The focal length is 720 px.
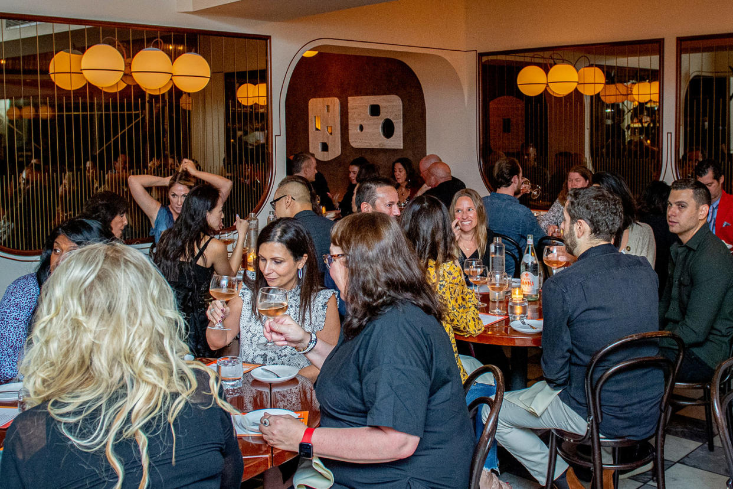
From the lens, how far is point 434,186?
7.71 metres

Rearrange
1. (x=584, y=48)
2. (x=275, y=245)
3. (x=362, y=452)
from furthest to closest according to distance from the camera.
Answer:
1. (x=584, y=48)
2. (x=275, y=245)
3. (x=362, y=452)

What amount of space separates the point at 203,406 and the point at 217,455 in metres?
0.13

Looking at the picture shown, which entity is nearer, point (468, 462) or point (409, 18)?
point (468, 462)

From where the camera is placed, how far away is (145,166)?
6.11 m

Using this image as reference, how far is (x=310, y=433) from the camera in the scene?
2111mm

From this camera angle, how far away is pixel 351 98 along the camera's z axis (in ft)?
35.2

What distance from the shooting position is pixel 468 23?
865 centimetres

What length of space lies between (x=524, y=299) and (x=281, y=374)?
171cm

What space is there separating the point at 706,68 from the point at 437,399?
20.8ft

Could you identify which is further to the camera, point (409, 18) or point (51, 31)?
point (409, 18)

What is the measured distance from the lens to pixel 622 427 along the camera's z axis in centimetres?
291

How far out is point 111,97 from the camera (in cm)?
589

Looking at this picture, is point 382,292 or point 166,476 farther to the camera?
point 382,292

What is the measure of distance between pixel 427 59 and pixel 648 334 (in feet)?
21.3

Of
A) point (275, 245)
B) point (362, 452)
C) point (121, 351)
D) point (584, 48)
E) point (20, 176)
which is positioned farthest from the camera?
point (584, 48)

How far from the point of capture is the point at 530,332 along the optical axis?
349 cm

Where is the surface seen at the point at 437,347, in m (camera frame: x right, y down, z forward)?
(0.20, 0.29, 2.04)

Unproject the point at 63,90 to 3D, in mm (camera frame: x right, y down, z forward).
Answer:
(-2355, -1199, 5602)

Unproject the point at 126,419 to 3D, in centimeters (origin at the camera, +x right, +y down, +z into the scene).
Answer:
(-52, 38, 155)

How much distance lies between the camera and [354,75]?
10.7 metres

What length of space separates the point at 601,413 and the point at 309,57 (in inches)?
346

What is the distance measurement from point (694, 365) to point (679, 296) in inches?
16.7
